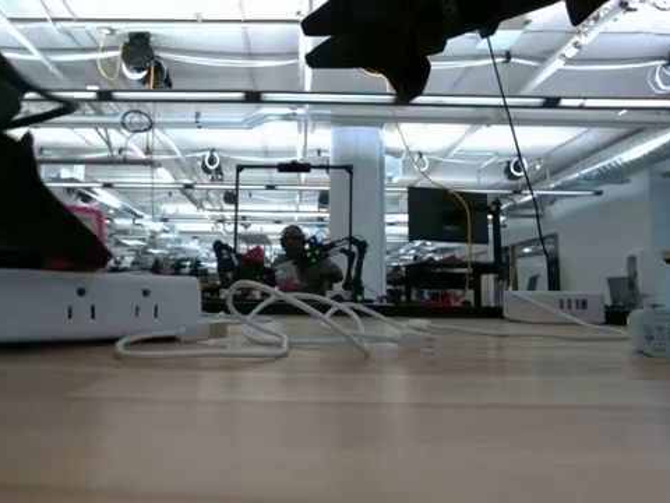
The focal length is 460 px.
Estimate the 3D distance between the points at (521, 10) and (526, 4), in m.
0.006
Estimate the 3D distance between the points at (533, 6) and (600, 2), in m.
0.042
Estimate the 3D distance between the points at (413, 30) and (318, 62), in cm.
7.7
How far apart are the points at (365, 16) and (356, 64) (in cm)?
5.9
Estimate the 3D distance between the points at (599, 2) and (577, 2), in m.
0.022
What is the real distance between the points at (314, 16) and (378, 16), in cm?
4.7
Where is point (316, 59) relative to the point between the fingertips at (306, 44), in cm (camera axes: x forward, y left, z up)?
1.9, -0.9, -0.4
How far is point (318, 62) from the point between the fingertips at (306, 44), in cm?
2.2
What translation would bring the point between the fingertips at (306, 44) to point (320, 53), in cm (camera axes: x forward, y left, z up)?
1.9, -1.2, 0.1
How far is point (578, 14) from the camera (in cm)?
34.3
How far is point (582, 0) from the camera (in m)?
0.334
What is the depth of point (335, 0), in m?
0.320
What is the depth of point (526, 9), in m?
0.339
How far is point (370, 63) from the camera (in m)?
0.370
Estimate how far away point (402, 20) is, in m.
0.308
